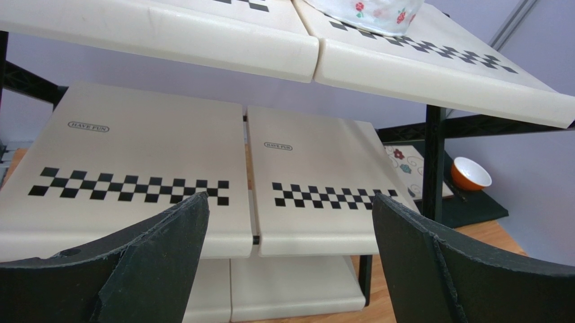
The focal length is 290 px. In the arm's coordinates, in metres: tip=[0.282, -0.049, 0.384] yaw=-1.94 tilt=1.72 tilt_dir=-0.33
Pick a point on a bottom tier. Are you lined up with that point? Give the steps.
Bottom tier: at (286, 286)
Going straight down, the gripper lands at: (243, 314)
Error right in the image: about 0.088 m
Error up in the image: about 0.128 m
Image right, in the arm's axes = (cos(yaw), sin(yaw)) = (cos(-1.94), sin(-1.94)) = (-0.361, -0.933)
Image up, in the arm's axes = (-sin(yaw), cos(yaw)) = (0.933, -0.361)
Move = error right * image right + error up * image up = 0.088 * (-0.361, -0.933) + 0.128 * (0.933, -0.361) = (0.088, -0.128) m
New position = tip + move = (0.282, -0.049) + (0.088, -0.128) = (0.370, -0.177) m
Distance to move = sqrt(0.088^2 + (-0.128)^2) = 0.155 m
Lined up (within 0.02 m)? 0.155 >= 0.02, so no
